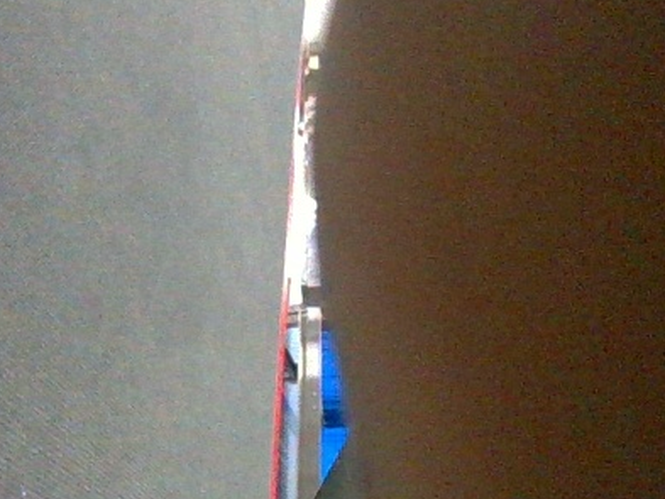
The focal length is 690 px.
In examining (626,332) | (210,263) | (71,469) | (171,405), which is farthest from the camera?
(210,263)

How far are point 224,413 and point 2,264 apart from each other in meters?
0.24

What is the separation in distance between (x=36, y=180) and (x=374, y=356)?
11.02 inches

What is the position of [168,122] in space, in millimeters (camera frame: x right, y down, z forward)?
(-107, -83, 457)

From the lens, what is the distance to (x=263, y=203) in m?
0.66

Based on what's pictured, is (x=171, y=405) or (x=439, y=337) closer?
(x=439, y=337)

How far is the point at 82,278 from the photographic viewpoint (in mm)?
319

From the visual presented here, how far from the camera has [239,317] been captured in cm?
53.6

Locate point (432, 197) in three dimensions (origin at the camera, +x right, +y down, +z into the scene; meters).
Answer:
(0.007, -0.004, 0.049)

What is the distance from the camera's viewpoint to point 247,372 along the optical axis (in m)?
0.53

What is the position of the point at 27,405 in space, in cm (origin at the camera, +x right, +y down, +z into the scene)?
(-11.7, 6.0, 26.5)

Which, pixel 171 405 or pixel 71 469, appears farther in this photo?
pixel 171 405

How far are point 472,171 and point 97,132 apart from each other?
343 millimetres

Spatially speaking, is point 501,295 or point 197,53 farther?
point 197,53

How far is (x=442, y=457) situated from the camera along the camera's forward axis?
0.05 metres

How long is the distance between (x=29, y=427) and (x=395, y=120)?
25.7 cm

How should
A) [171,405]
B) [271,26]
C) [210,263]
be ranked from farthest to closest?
[271,26], [210,263], [171,405]

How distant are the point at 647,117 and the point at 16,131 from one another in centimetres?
29.1

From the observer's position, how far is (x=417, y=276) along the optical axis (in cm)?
4.9

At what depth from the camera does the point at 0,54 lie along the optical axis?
0.29m

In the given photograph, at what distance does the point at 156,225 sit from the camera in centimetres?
41.4

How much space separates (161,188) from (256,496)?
0.24 meters

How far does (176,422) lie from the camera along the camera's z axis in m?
0.40
